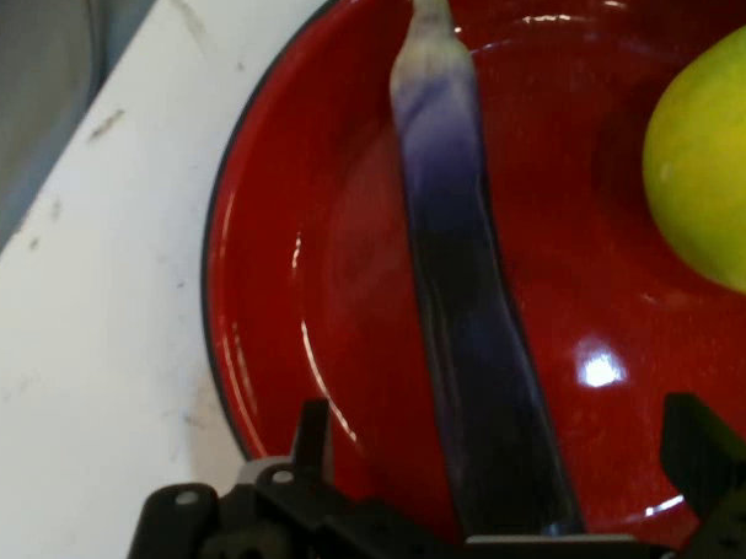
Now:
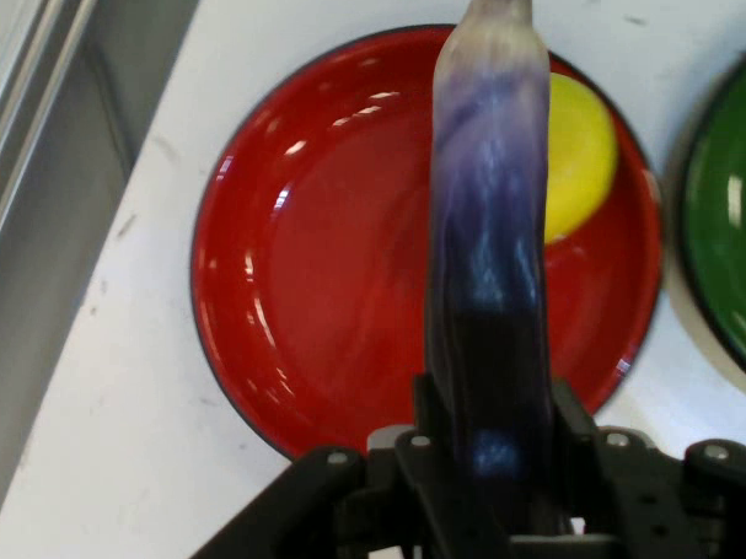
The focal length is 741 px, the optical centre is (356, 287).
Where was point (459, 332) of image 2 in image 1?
moved
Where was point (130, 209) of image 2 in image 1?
[117, 100]
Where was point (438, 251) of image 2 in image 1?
moved
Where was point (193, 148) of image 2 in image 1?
[233, 25]
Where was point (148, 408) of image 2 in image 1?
[96, 409]
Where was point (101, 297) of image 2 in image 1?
[49, 226]
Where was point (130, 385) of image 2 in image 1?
[74, 369]
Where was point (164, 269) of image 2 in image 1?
[155, 203]
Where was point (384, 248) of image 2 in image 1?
[509, 243]
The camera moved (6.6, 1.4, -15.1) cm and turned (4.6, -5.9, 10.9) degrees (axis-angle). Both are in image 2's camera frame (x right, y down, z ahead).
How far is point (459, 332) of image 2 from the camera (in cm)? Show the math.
In image 1: it moved, so can't triangulate
Depth by eye ≈ 15.7 cm
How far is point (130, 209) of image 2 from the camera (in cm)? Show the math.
In image 1: (117, 100)
Lens distortion: small
With the camera's turn undone = (117, 100) rotated by (-4.6, 5.9, -10.9) degrees = (177, 205)
Parallax in x = 177 - 130 = 47 px
Pixels from centre = 177 - 356 = -179 px
Depth = (focal length * move right - pixels from centre * move ahead) / parallax = (741 * 6.6 - (-179) * (-15.1)) / 47 = (4890.6 - 2702.9) / 47 = 2187.7 / 47 = 46.5 cm
